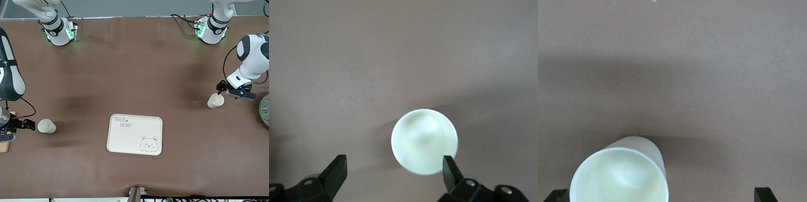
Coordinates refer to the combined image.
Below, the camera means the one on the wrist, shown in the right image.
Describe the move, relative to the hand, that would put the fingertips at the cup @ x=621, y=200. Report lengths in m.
I can touch the cup @ x=621, y=200 with my fingertips by moving 0.045 m to the left, 0.068 m down and 0.122 m forward.
